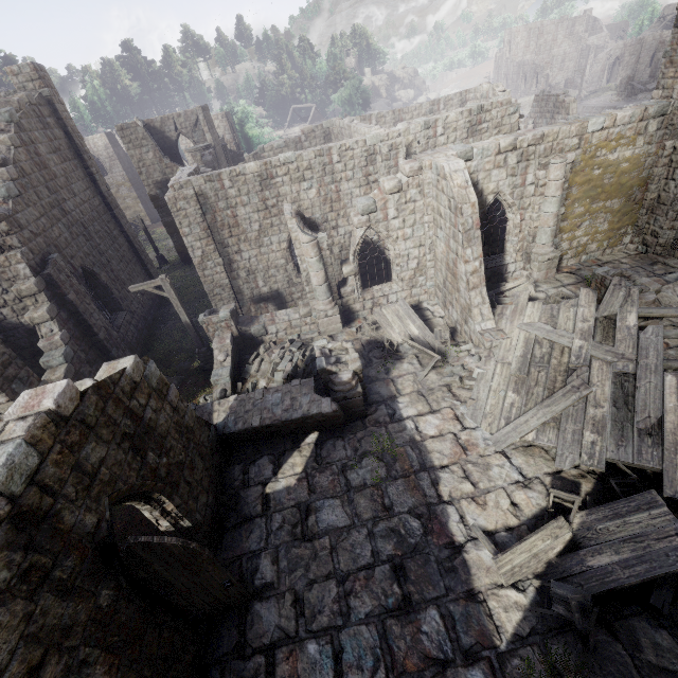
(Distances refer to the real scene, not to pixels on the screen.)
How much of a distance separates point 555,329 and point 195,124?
32.3 meters

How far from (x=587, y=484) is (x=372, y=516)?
17.5ft

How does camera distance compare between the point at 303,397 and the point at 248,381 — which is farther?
the point at 248,381

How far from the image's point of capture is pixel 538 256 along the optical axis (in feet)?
48.6

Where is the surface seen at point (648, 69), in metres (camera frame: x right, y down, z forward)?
(55.96, -48.69, 61.22)

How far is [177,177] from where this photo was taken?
15.4 m

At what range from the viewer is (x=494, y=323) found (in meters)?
12.0

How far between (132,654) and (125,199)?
50.9m

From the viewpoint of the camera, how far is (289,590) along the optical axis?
304 inches

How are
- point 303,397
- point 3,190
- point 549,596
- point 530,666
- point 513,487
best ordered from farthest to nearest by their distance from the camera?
point 3,190 > point 303,397 > point 513,487 > point 549,596 > point 530,666

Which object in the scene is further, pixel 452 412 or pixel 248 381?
pixel 248 381

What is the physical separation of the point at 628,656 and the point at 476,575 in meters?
2.57

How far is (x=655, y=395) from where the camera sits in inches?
333

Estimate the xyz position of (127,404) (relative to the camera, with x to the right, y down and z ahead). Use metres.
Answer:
(-4.22, 1.30, 6.77)

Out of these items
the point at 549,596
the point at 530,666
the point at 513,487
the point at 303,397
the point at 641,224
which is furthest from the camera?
the point at 641,224

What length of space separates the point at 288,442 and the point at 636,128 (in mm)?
17543

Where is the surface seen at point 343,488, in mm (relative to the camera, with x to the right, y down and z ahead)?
(132, 4152, 9391)

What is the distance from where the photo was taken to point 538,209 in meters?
14.1

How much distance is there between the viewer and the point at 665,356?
10883mm

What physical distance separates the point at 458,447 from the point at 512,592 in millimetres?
3486

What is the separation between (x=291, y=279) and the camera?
18172 mm

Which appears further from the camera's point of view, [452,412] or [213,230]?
[213,230]

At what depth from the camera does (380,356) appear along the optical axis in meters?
13.5
